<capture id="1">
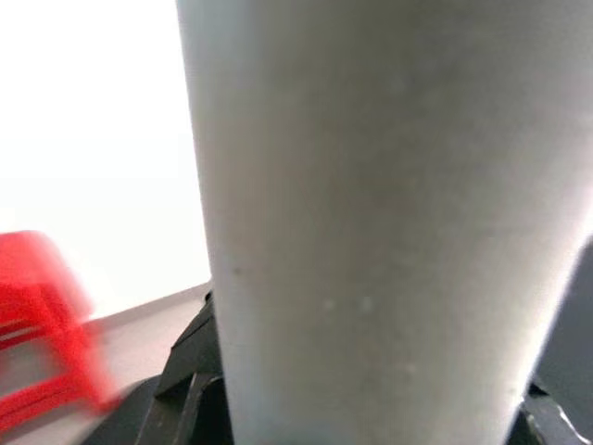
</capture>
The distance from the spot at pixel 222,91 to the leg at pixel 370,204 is 0.021 meters.
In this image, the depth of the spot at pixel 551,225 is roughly 0.044 meters.
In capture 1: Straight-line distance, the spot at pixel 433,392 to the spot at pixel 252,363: 0.027 meters.
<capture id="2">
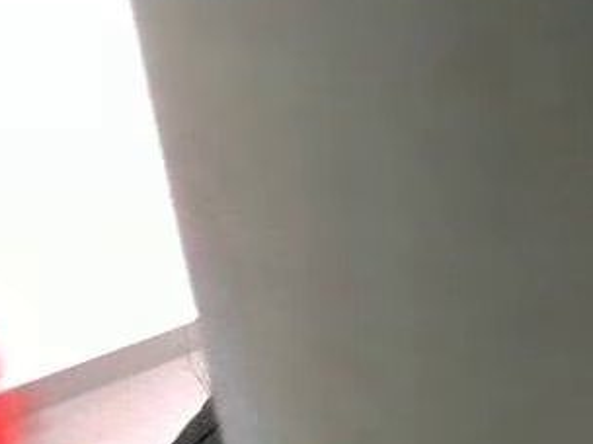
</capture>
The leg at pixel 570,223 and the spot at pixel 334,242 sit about 0.014 meters from each other.
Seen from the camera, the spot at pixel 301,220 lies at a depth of 0.049 meters.
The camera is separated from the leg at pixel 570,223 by 0.043 meters.
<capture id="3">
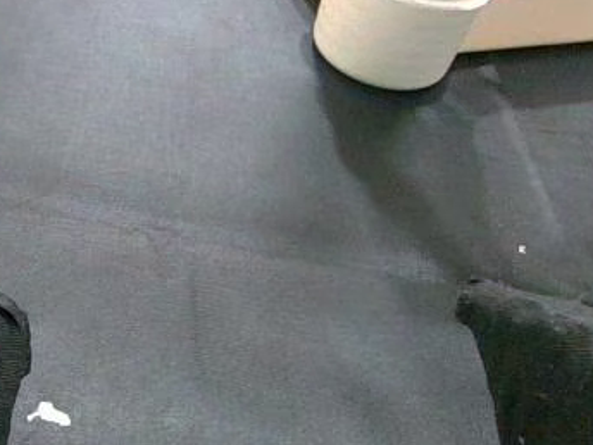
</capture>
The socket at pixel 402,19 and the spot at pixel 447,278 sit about 0.102 meters from each other.
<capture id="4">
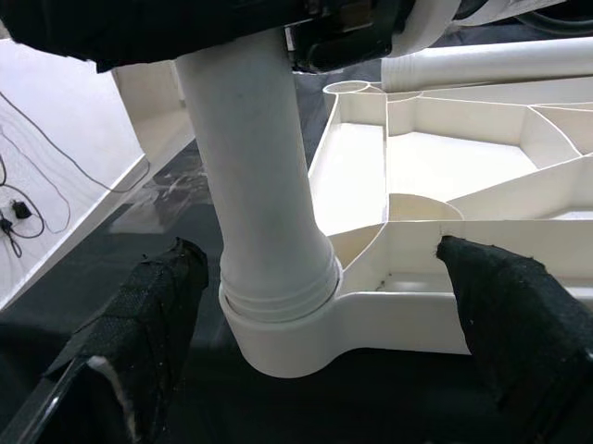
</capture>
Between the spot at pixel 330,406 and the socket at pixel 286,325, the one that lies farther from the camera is the spot at pixel 330,406.
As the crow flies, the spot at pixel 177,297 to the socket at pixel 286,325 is 0.083 meters.
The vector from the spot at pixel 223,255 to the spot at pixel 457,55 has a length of 0.396 meters.
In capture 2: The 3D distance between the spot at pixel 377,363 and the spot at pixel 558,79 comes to 0.022 meters.
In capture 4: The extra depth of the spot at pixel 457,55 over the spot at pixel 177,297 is 0.341 meters.
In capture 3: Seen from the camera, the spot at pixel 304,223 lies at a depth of 0.220 meters.
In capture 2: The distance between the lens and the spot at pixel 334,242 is 0.048 meters.
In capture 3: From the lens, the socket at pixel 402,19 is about 0.269 meters away.
